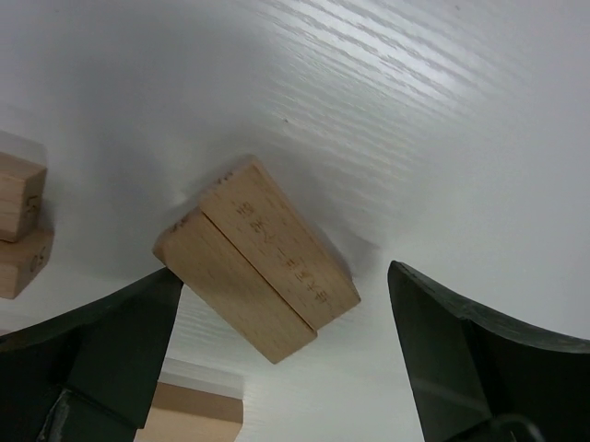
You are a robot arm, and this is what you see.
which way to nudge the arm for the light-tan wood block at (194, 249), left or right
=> The light-tan wood block at (194, 249)? left.
